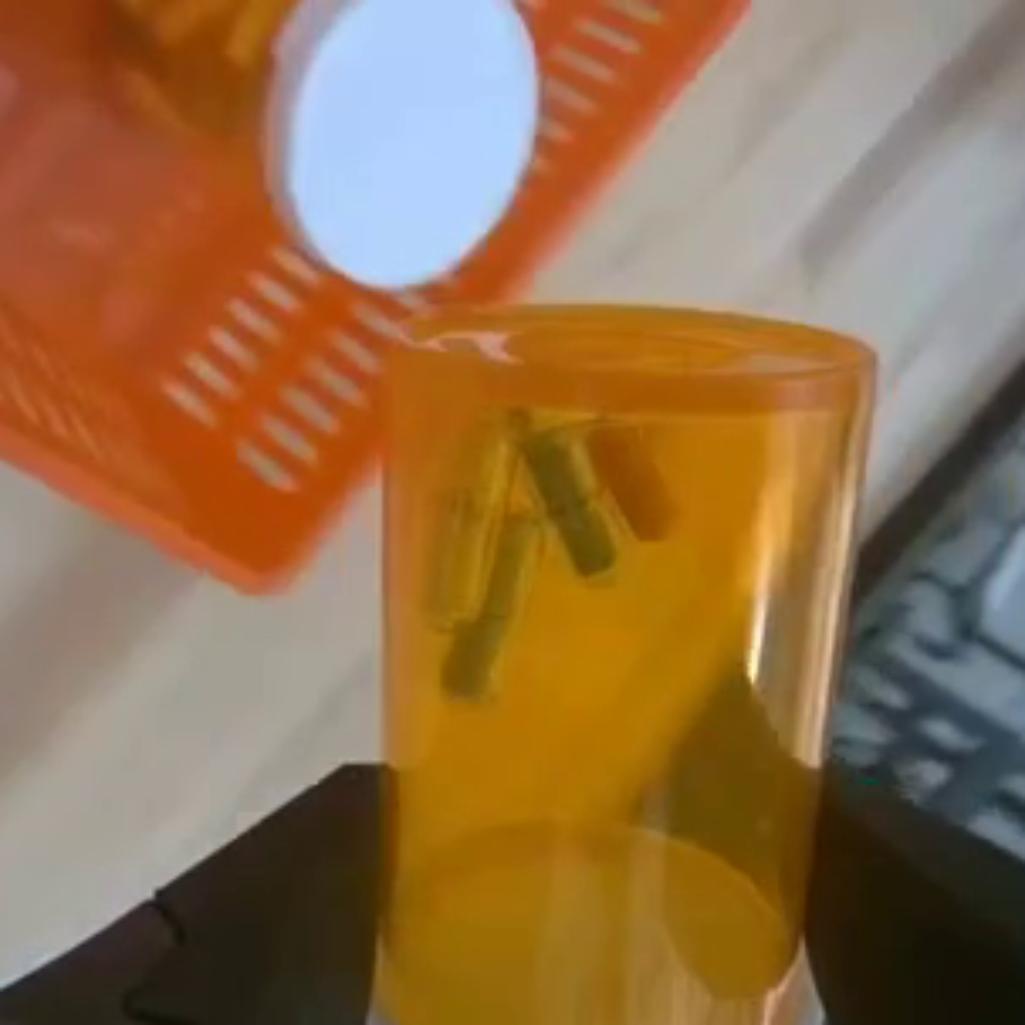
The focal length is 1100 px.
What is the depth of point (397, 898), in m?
0.09
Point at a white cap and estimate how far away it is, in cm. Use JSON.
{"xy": [407, 72], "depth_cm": 14.9}
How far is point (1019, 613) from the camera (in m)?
3.23
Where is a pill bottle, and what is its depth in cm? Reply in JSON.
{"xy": [627, 441], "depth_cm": 7.7}
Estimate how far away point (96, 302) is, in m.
0.21
